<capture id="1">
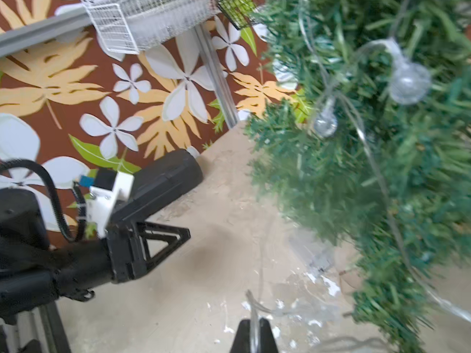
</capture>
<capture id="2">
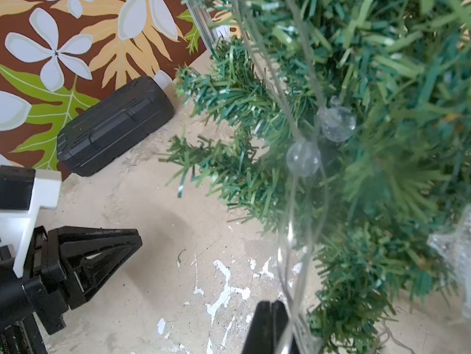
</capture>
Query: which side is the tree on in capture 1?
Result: right
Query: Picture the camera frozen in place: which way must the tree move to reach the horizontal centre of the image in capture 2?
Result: left
